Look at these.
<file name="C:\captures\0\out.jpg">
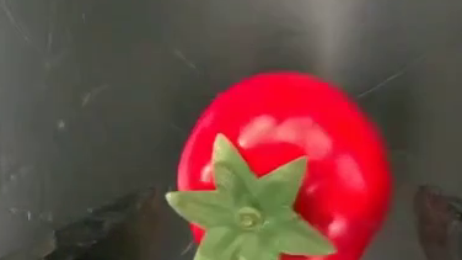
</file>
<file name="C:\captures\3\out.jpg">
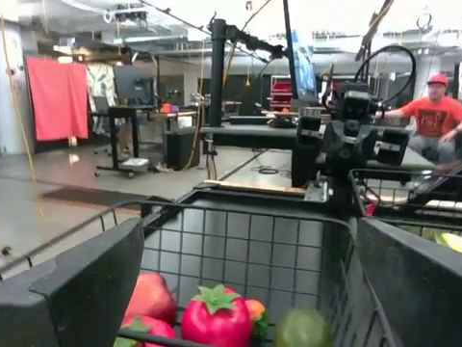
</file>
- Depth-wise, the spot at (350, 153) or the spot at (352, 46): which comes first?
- Looks like the spot at (350, 153).
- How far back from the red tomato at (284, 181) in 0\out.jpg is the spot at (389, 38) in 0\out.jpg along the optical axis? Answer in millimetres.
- Depth difference is 54 mm.
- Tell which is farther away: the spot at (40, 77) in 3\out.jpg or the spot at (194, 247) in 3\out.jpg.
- That would be the spot at (40, 77) in 3\out.jpg.
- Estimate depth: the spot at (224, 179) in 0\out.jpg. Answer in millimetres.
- Approximately 104 mm.
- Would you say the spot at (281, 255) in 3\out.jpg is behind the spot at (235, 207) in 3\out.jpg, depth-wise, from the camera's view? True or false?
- false
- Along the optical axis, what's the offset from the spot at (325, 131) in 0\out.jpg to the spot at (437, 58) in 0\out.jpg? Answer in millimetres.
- by 47 mm
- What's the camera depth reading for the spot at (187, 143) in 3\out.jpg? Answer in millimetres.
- The depth is 4866 mm.
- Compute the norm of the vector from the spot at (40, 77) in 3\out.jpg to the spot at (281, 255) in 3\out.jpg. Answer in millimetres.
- Around 6001 mm.
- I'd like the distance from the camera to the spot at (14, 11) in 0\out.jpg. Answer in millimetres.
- Approximately 170 mm.
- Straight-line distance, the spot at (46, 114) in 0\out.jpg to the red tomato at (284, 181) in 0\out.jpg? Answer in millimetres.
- It's about 123 mm.
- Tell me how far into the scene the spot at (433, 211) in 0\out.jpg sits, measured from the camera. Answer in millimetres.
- Around 92 mm.
